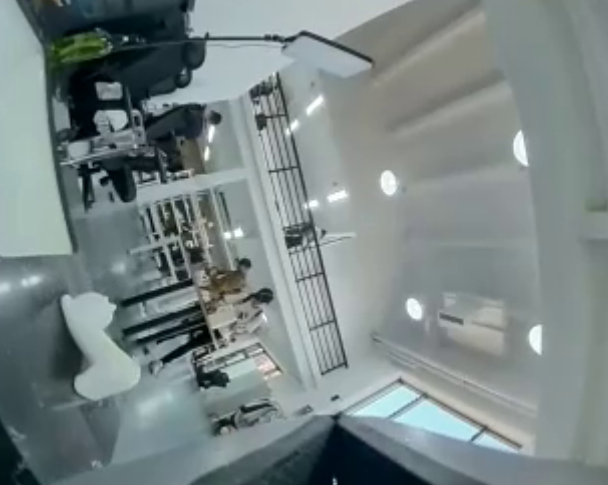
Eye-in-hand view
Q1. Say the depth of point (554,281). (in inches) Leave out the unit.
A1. 54.2

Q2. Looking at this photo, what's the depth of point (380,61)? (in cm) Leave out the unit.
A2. 647.9

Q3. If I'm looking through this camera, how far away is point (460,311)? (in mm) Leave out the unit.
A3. 5714

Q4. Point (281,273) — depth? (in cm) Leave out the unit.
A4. 646.7

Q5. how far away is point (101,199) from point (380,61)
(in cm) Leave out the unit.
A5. 648.9

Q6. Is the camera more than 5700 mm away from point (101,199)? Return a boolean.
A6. False

